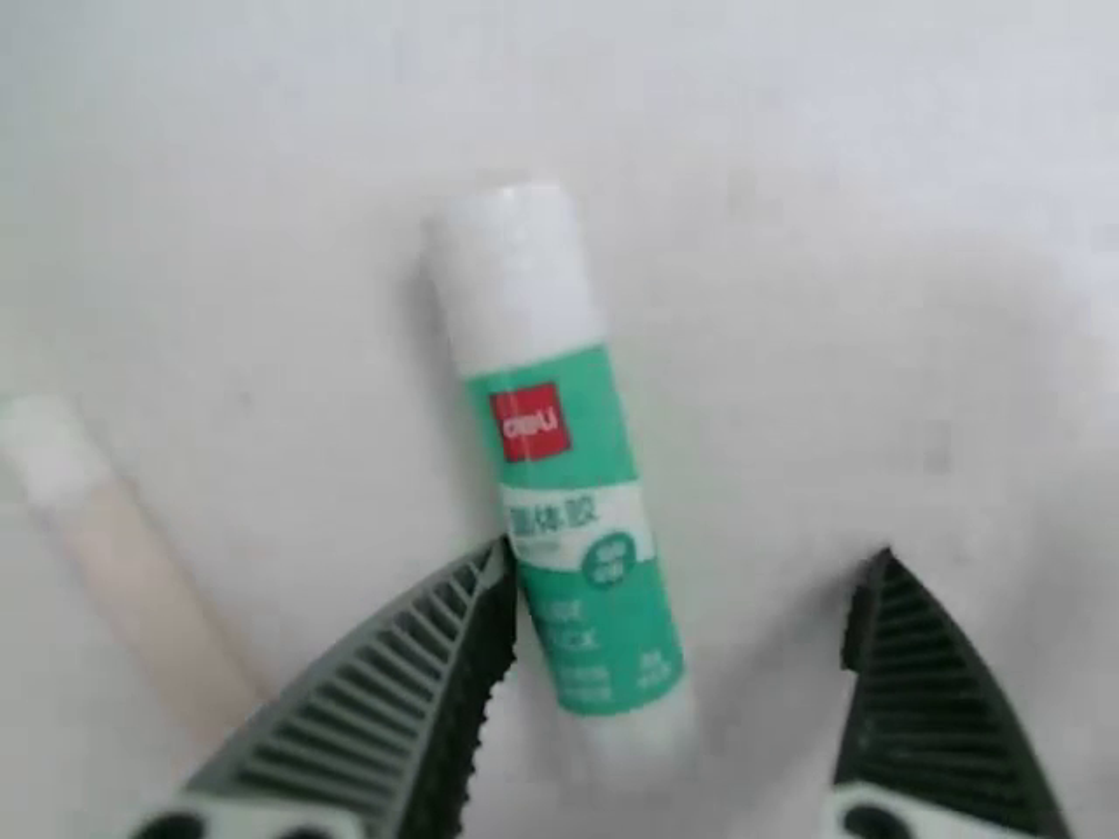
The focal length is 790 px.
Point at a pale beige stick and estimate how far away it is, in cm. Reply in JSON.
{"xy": [104, 560], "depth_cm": 14.6}
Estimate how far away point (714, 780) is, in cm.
15.7
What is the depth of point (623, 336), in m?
0.137
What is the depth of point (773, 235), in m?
0.131
